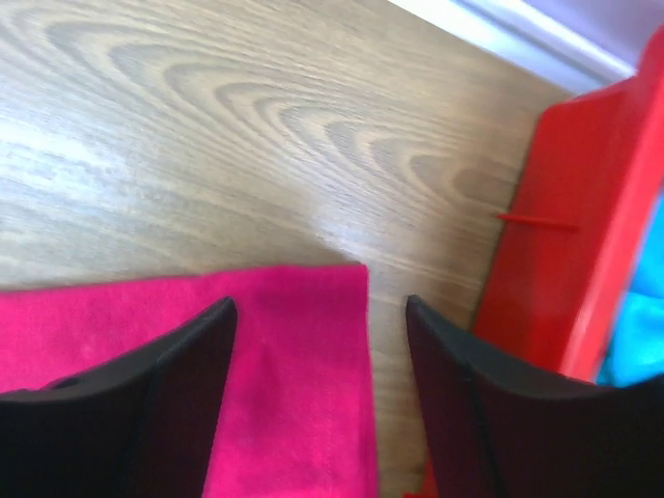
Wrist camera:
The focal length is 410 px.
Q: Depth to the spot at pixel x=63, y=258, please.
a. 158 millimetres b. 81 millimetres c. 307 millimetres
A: a
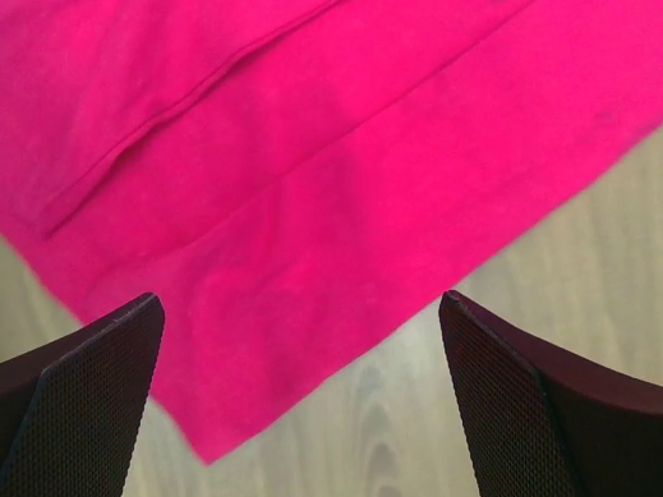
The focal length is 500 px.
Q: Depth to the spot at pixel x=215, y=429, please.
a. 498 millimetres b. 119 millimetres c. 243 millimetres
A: c
